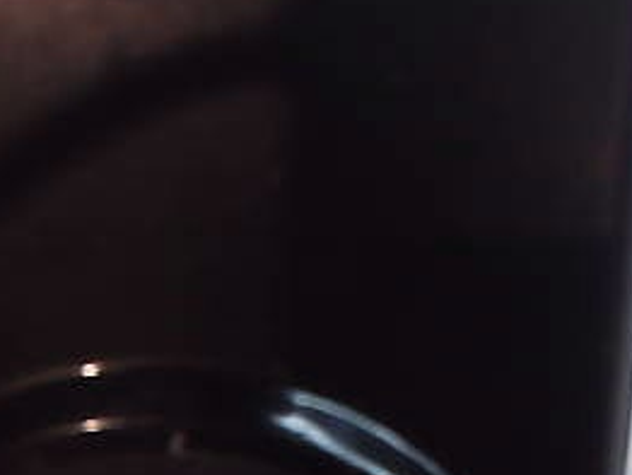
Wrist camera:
### Along the viewing direction, how far away is the surface at column 309, row 56, in millimetres? Say it as you would aloud.
seventy millimetres

### Along the viewing direction, how far away is the surface at column 536, row 42, in millimetres? Say it as you would aloud.
sixty-nine millimetres

### Along the viewing direction, how far away is the surface at column 616, row 157, in millimetres? Say it as you would aloud.
seventy-two millimetres

### Along the viewing direction, how far away is the surface at column 613, row 266, in millimetres? Say it as you would aloud.
seventy-five millimetres

### Along the viewing direction, how far away is the surface at column 88, row 317, in millimetres? Say it as you would aloud.
seventy-seven millimetres

### Along the viewing direction, how far away is the surface at column 288, row 432, in millimetres? Say it as you would aloud.
seventy-eight millimetres

